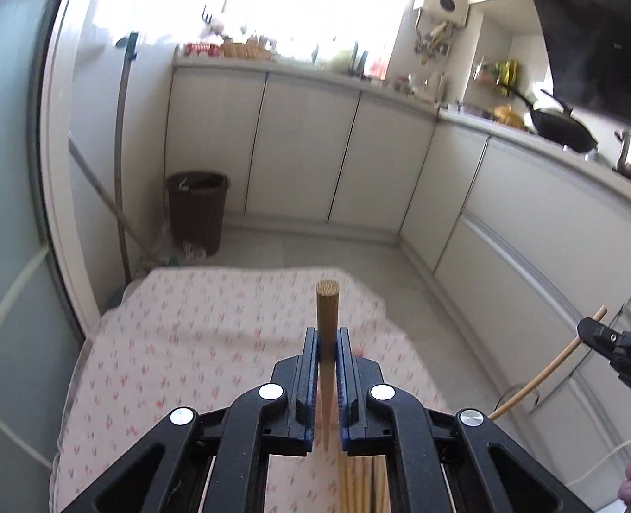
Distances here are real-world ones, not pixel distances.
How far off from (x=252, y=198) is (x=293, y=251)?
12.09 inches

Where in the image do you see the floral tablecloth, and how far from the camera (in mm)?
(181, 345), 432 mm

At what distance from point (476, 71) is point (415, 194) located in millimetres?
894

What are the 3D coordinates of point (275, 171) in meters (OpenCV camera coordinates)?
(-0.178, -0.374, 1.217)

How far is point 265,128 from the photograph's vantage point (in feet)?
3.62

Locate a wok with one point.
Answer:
[561, 124]

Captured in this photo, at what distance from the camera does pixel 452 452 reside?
6.0 centimetres

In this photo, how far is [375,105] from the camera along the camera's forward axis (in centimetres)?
111.5

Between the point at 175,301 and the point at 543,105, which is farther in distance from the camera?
the point at 543,105

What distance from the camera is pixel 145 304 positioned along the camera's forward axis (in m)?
0.49

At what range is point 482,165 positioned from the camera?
90.4 cm

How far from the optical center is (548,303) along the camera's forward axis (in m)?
0.60

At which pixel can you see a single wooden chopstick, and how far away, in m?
(328, 317), 0.118 m

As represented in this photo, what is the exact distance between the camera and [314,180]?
1.27 meters

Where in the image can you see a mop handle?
(118, 149)

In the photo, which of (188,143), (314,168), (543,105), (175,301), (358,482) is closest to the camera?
(358,482)

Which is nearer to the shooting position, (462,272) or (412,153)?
(462,272)

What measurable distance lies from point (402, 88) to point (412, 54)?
513 millimetres

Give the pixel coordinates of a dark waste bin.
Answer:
[197, 210]

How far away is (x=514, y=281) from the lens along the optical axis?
2.419ft

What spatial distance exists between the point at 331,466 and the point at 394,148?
49.75 inches

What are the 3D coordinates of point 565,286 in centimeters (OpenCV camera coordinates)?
(67.0, 7.4, 54.5)
